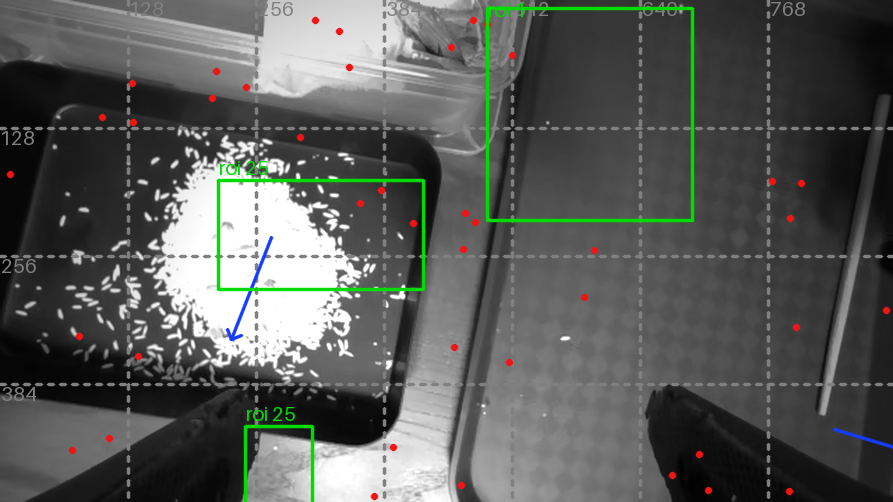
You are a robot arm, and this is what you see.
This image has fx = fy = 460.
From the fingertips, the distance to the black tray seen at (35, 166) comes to 34.7 cm.
